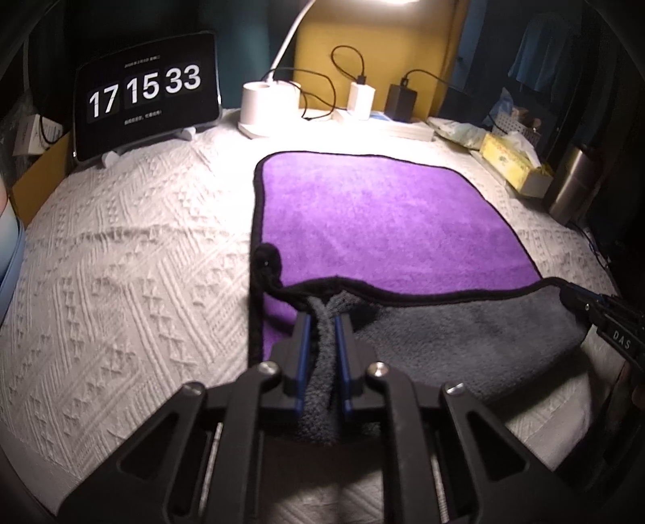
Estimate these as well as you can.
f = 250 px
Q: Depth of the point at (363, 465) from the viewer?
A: 9.4 cm
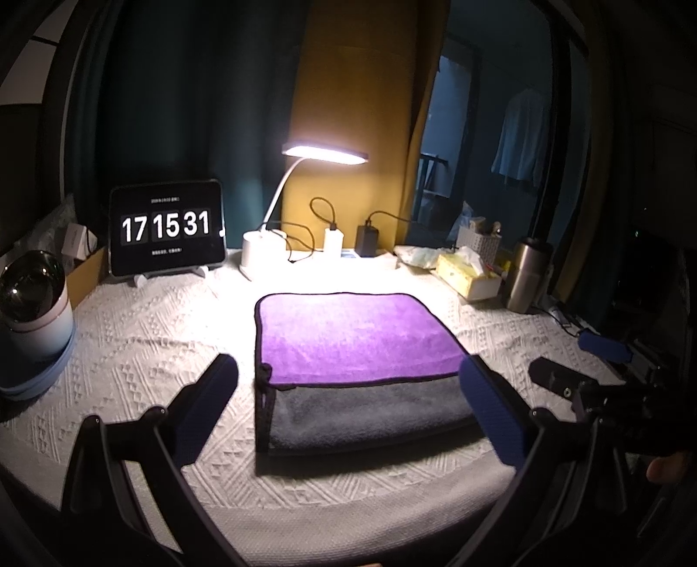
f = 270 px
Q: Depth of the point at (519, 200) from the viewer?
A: 163.9 cm
